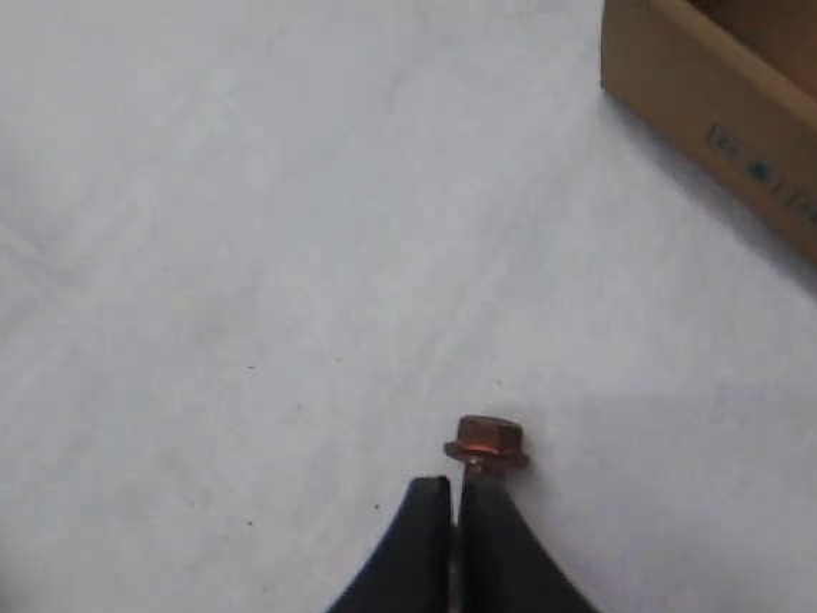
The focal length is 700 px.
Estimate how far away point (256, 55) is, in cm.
19.9
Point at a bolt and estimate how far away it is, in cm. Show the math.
Location: (490, 443)
Endpoints: (445, 446), (521, 446)
Span in pixels = 521 - 445 = 76 px
Real span ~ 1.8 cm
Depth = focal length * real span / span in pixels = 700 * 1.8 / 76 = 16.6 cm
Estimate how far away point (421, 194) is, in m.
0.19
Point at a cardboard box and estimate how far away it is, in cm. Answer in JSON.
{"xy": [779, 92], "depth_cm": 12.4}
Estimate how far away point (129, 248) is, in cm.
19.9
